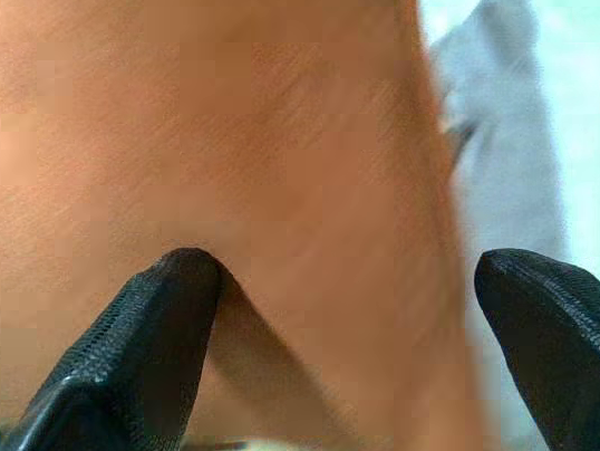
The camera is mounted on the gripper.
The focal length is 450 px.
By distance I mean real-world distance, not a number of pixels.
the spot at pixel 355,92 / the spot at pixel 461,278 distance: 4.8 cm
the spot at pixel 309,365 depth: 10.4 cm
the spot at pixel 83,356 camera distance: 6.4 cm
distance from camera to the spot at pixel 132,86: 9.0 cm
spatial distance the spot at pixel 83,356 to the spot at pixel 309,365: 5.4 cm
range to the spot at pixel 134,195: 9.4 cm
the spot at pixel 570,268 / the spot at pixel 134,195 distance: 8.6 cm
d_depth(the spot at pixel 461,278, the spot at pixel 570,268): 2.1 cm
